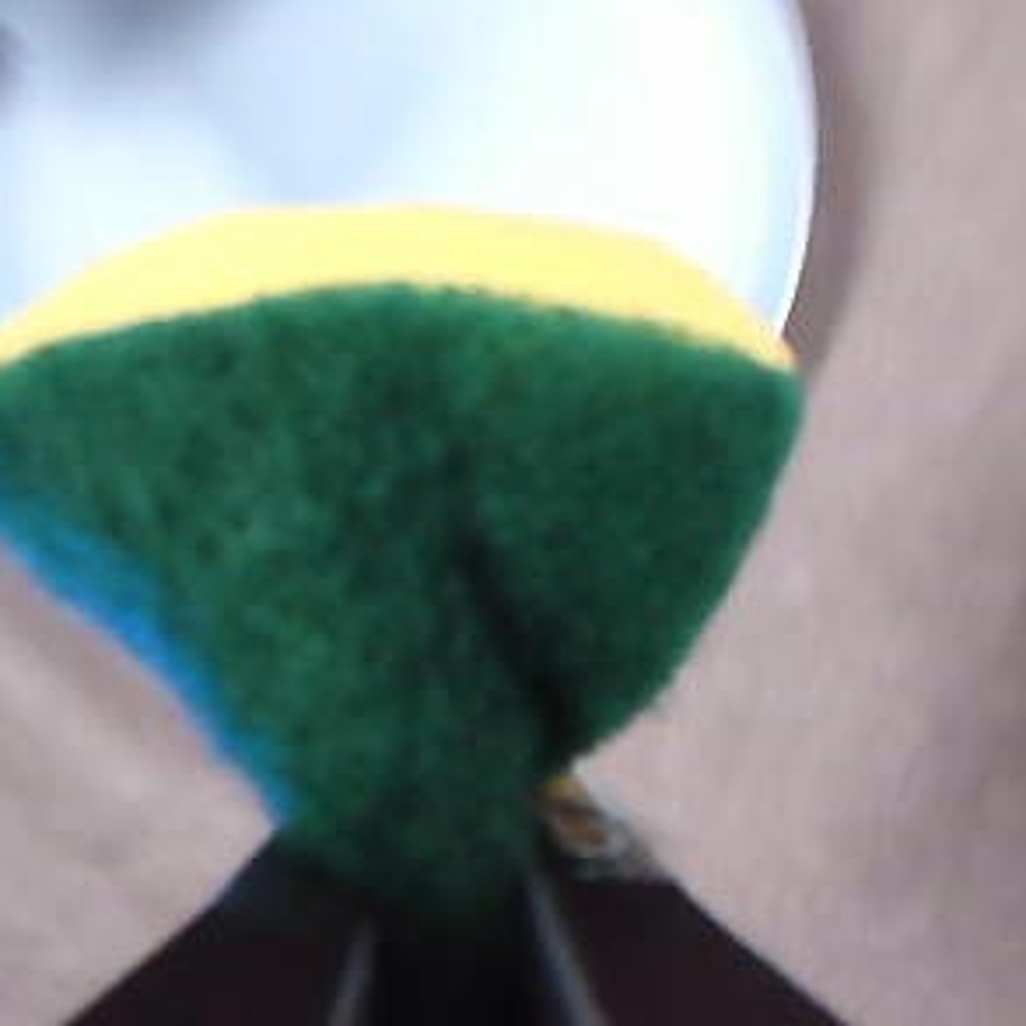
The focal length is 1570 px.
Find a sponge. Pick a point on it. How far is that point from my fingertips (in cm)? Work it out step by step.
Where the fingertips would meet: at (446, 766), depth ≈ 13.4 cm
Sponge: at (407, 481), depth ≈ 9.6 cm
Ahead = object depth - fingertip depth = 9.6 - 13.4 = -3.8 cm
Right of the fingertips ≈ -0.2 cm
Down from the fingertips ≈ -2.5 cm
Total distance = sqrt(ahead^2 + right^2 + down^2) = sqrt((-3.8)^2 + (-0.2)^2 + (-2.5)^2) = 4.6 cm
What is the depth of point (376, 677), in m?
0.097
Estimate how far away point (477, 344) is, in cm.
9.6
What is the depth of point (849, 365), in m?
0.348
